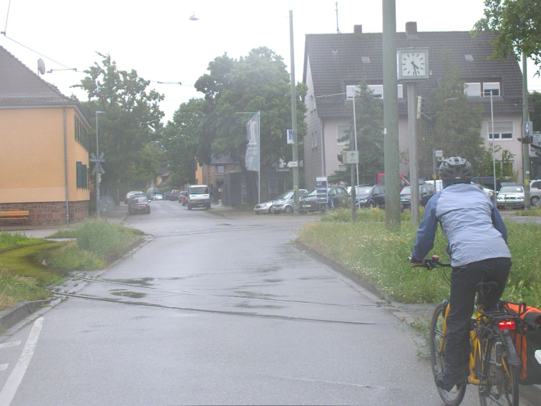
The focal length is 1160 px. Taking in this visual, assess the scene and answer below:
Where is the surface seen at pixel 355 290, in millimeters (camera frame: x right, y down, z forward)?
(1215, 1253, 16663)

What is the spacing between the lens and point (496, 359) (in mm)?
6475

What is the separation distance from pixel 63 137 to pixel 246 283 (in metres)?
47.6

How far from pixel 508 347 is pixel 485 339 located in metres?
0.56

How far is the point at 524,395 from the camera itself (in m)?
6.61

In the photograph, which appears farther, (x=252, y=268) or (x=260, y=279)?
(x=252, y=268)

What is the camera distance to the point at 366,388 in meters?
8.67

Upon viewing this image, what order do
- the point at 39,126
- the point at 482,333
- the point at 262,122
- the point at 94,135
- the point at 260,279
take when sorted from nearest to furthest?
the point at 482,333, the point at 260,279, the point at 39,126, the point at 94,135, the point at 262,122

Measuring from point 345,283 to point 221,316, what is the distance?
492 cm

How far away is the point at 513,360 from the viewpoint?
6.78 m

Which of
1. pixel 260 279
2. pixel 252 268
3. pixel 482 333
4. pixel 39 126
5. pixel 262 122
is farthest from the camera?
pixel 262 122

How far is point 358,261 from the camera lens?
20609 millimetres

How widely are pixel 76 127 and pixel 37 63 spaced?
484cm

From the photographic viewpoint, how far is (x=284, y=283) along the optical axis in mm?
18809

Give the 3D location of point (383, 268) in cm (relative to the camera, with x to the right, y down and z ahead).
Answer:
(175, 100, 1797)

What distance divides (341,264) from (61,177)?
44.8 m

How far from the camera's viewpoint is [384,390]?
853cm

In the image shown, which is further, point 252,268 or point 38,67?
point 38,67

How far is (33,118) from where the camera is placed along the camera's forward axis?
212ft

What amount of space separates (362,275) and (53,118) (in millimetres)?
48539

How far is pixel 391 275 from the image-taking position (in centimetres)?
1672

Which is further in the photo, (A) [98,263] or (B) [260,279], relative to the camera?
(A) [98,263]

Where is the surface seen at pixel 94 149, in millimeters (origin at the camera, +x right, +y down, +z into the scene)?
(-11381, -3418, 74633)
